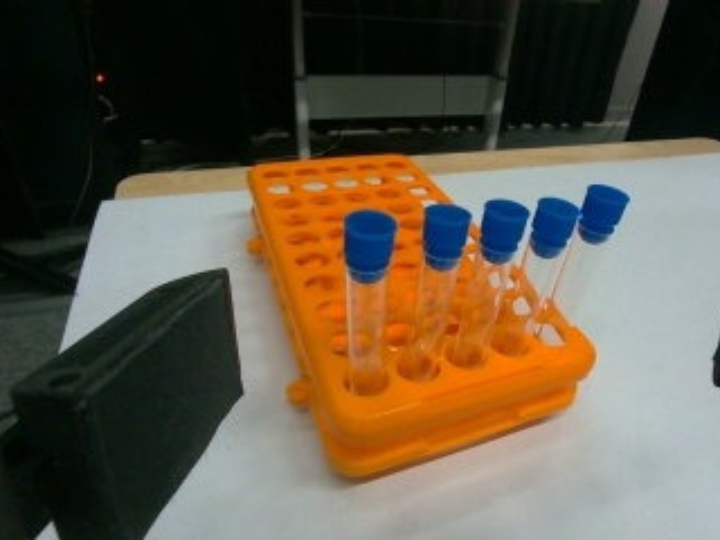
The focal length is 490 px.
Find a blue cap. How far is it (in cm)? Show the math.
Position in the image: (367, 226)
Edges: (370, 210), (370, 282)
Apparent span = 282 − 210 = 72 px
Physical span ≈ 2.2 cm
Depth = focal length × physical span / apparent span = 490 × 2.2 / 72 = 15.0 cm
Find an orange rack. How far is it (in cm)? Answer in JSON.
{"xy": [388, 430], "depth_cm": 18.5}
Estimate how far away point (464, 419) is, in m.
0.211
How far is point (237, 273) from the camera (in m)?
0.326
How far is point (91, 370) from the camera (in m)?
0.057
